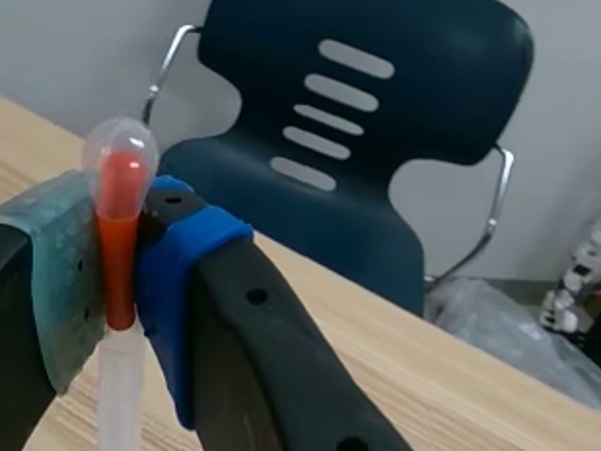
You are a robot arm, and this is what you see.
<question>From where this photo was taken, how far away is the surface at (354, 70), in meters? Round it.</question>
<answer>1.09 meters</answer>
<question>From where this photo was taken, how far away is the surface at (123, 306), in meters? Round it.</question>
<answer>0.11 meters</answer>
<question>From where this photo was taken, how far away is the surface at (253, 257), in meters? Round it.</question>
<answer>0.09 meters</answer>
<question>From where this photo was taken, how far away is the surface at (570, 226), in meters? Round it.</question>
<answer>1.77 meters</answer>
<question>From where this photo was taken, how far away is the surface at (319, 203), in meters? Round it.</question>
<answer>1.17 meters</answer>
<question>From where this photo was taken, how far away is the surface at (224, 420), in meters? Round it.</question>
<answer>0.09 meters</answer>
